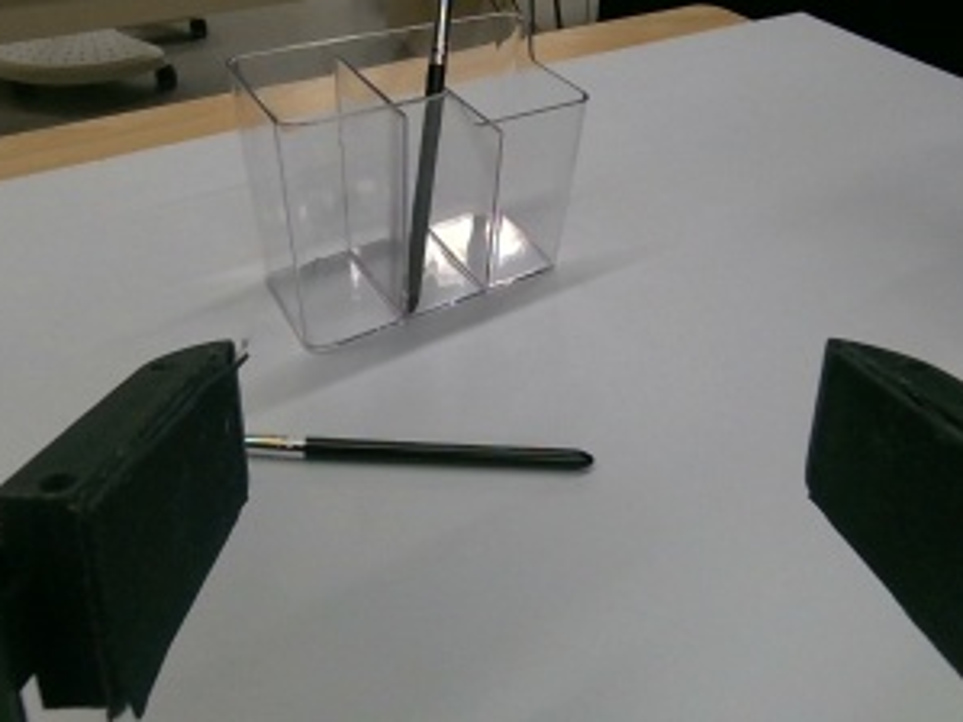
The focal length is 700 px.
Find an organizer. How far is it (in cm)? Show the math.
Pixel: (513, 120)
Endpoints: (257, 206), (574, 150)
Span in the image = √((574 − 257)² + (206 − 150)²) = 322 px
True span ≈ 12.8 cm
Depth = focal length × true span ÷ span in the image = 700 × 12.8 ÷ 322 = 27.8 cm
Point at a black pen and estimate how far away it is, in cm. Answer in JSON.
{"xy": [320, 449], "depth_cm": 24.7}
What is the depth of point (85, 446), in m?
0.07
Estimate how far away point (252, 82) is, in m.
0.26
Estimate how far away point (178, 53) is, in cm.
193.7
